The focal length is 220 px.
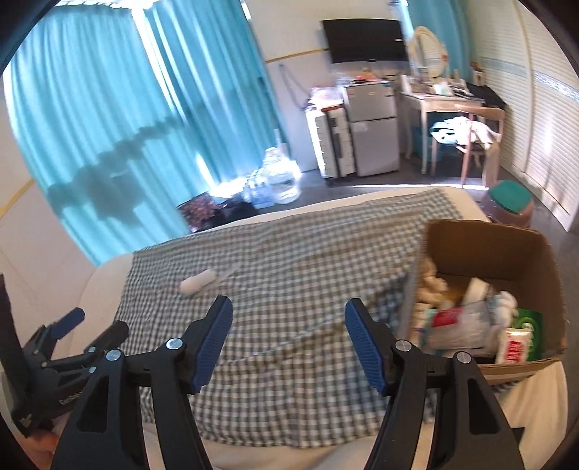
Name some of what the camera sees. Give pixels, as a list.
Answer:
- filled cardboard box [507, 238]

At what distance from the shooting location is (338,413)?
0.273 metres

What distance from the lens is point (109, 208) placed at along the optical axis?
92.7 cm

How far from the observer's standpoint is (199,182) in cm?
205.7

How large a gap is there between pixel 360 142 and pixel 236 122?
117.3 centimetres

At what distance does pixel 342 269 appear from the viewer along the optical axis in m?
0.473

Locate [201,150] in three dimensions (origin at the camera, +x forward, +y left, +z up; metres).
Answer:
(2.014, 0.902, 0.947)

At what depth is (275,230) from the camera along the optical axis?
1.913 ft

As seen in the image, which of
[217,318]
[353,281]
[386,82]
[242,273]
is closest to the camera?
[217,318]

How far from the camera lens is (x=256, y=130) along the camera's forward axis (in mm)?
1930

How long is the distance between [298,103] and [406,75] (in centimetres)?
101.9

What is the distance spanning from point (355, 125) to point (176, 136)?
155.3cm

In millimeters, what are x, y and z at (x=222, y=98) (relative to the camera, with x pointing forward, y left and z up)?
(1699, 632, 1344)

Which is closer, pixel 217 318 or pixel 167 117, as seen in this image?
pixel 217 318

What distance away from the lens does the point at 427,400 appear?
0.771 ft

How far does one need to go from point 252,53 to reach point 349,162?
1.315m

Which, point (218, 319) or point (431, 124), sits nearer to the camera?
point (218, 319)

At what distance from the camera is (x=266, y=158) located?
1.619m
